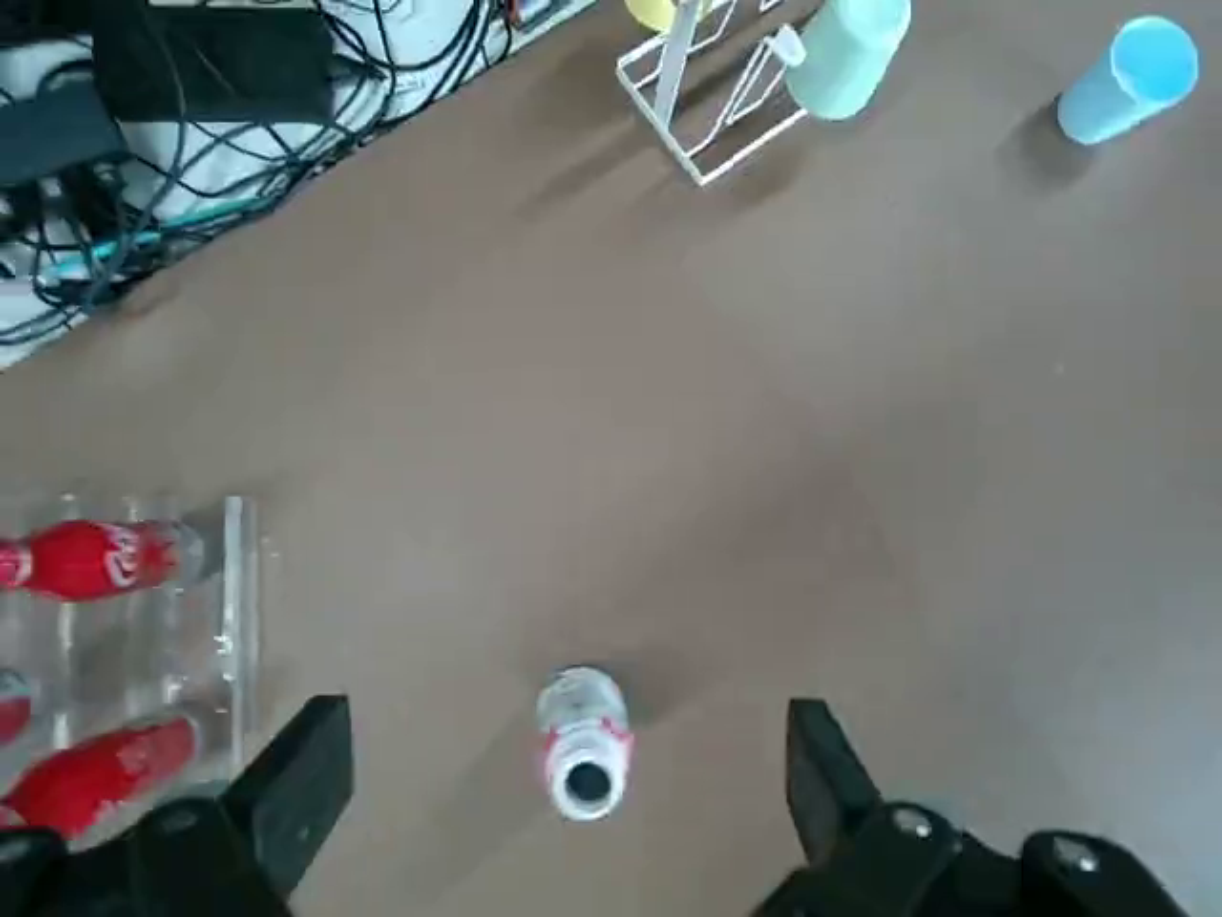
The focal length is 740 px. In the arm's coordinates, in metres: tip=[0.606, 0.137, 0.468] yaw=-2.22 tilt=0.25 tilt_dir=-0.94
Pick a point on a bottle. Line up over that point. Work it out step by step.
Bottle: pixel (73, 562)
Spot straight below the gripper: (573, 593)
Offset right in the image: about -0.295 m
Offset up in the image: about 0.027 m
Image right, in the arm's axes = (cos(yaw), sin(yaw)) = (cos(-2.22), sin(-2.22)) = (-0.605, -0.797)
Image up, in the arm's axes = (-sin(yaw), cos(yaw)) = (0.797, -0.605)
Move = offset right * image right + offset up * image up = -0.295 * (-0.605, -0.797) + 0.027 * (0.797, -0.605) = (0.200, 0.219) m
Goal = tip + move = (0.606, 0.137) + (0.200, 0.219) = (0.806, 0.356) m
Distance to move = sqrt(0.200^2 + 0.219^2) = 0.297 m
Already lined up (within 0.02 m)? 0.297 >= 0.02, so no
